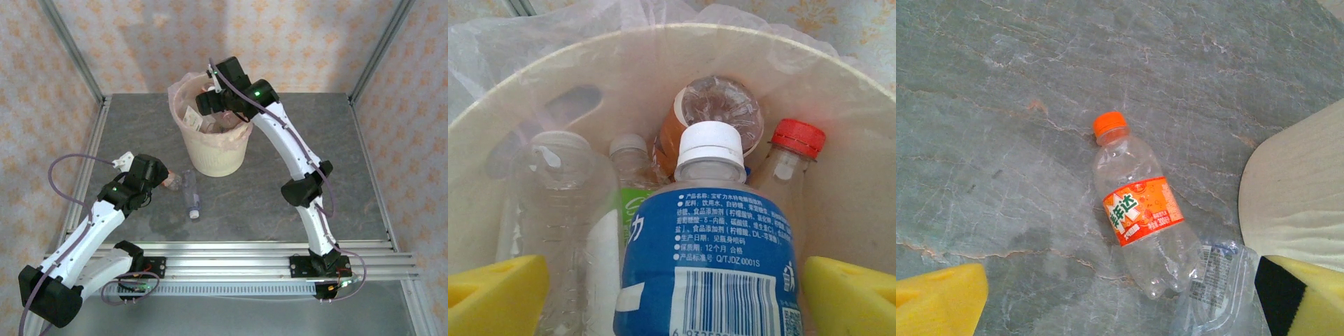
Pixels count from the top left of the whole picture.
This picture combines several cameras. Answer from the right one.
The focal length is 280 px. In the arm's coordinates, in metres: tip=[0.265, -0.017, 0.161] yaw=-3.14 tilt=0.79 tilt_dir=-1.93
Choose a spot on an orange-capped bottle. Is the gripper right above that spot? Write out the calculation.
Orange-capped bottle: at (1141, 211)
Going straight down, the gripper lands at: (1062, 256)
Gap right in the picture ~ 0.050 m
Gap up in the picture ~ 0.033 m
Picture right, in the arm's axes = (cos(yaw), sin(yaw)) = (cos(-3.14), sin(-3.14)) = (-1.000, -0.002)
Picture up, in the arm's axes = (-sin(yaw), cos(yaw)) = (0.002, -1.000)
Move = gap right * picture right + gap up * picture up = 0.050 * (-1.000, -0.002) + 0.033 * (0.002, -1.000) = (-0.050, -0.033) m
Goal = tip + move = (0.265, -0.017) + (-0.050, -0.033) = (0.215, -0.050) m
Distance to move = sqrt((-0.050)**2 + (-0.033)**2) = 0.060 m
Lined up (within 0.02 m)? 0.060 >= 0.02, so no
